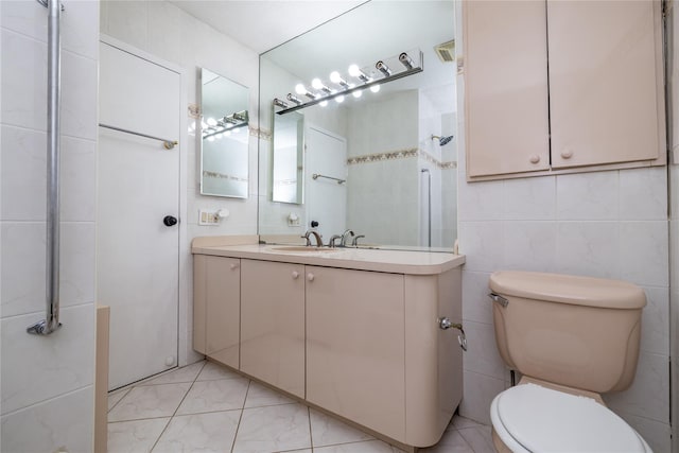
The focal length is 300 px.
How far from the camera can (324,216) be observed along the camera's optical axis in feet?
7.19

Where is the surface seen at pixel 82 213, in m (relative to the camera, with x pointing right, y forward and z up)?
(-0.82, 0.95, 0.04)

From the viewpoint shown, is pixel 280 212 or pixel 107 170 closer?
pixel 107 170

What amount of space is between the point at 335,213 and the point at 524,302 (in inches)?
51.7

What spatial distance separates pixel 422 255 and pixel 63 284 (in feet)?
4.54

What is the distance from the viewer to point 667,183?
3.47 feet

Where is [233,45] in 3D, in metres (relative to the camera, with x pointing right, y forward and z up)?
(-0.80, 2.24, 1.37)

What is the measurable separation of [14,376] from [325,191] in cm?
173

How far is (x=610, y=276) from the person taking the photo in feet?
3.76

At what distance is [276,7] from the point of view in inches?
75.7

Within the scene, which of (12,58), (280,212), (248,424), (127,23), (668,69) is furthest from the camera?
(280,212)

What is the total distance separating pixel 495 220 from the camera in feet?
4.51

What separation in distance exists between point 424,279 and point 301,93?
180 cm

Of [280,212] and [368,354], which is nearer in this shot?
[368,354]

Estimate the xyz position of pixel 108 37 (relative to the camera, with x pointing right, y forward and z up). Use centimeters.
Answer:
(-123, 158, 101)

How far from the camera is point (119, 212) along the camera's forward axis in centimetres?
163

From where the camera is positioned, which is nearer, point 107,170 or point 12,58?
point 12,58

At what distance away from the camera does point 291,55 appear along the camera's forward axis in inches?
89.6

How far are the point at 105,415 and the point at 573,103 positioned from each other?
7.19 ft

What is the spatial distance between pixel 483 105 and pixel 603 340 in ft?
3.40

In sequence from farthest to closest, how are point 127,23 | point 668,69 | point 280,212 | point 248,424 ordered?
point 280,212 → point 127,23 → point 248,424 → point 668,69

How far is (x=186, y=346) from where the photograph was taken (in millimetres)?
1941

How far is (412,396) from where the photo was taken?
1117 millimetres
